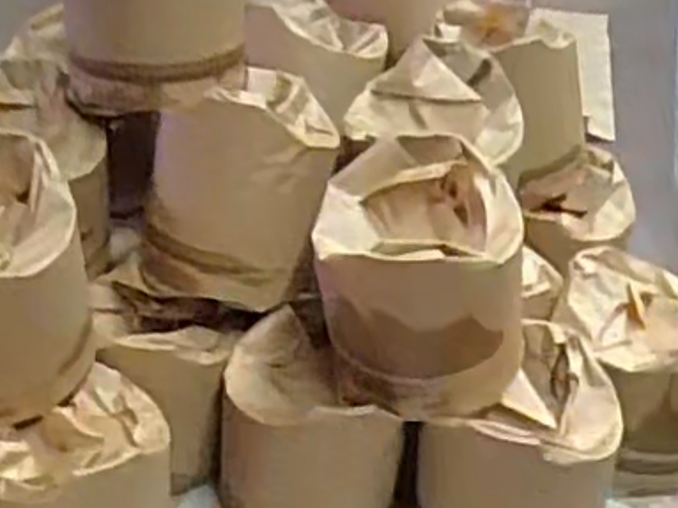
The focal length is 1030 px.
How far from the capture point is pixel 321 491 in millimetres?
554

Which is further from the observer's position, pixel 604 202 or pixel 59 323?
pixel 604 202

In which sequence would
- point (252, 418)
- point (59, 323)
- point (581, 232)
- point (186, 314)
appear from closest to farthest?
point (59, 323), point (252, 418), point (186, 314), point (581, 232)

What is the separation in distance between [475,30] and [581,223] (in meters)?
0.154

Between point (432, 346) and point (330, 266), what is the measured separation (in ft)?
0.210

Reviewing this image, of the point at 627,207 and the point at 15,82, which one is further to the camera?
the point at 627,207

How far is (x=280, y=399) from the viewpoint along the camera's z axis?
578 millimetres

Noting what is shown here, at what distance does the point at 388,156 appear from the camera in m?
0.555

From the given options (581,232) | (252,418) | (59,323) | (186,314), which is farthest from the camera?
(581,232)

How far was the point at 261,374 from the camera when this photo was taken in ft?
1.922

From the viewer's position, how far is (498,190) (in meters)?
0.540

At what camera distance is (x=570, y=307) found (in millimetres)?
624

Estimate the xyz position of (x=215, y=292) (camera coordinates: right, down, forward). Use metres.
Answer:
(-0.070, 0.022, 0.583)

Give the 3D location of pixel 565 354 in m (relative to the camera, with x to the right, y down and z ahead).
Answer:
(0.126, 0.056, 0.589)

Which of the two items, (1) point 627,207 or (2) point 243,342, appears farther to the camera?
(1) point 627,207

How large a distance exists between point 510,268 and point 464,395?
0.258 feet

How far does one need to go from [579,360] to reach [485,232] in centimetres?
10.9

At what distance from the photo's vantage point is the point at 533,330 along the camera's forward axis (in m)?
0.598

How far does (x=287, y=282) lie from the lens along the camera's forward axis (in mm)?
584

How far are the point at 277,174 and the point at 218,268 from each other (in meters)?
0.065

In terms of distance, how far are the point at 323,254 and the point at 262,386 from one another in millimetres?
103

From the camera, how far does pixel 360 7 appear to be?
30.78 inches

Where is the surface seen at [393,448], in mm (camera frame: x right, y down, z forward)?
(29, 103, 550)
